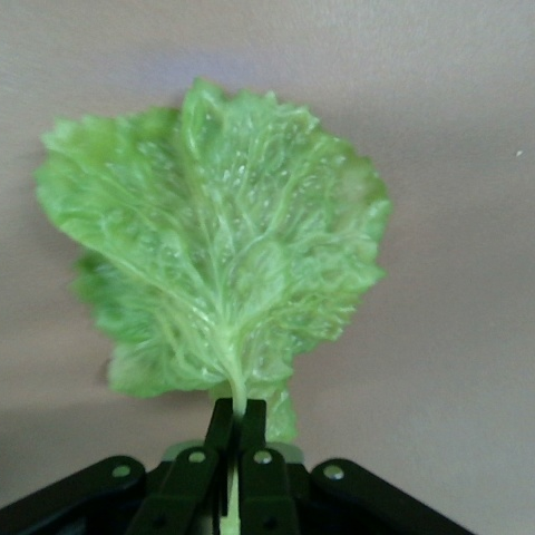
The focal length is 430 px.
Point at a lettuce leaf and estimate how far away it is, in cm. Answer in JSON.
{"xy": [227, 220], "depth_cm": 14.2}
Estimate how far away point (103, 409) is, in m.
0.18
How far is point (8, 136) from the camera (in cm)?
13.7
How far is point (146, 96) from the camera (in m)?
0.14
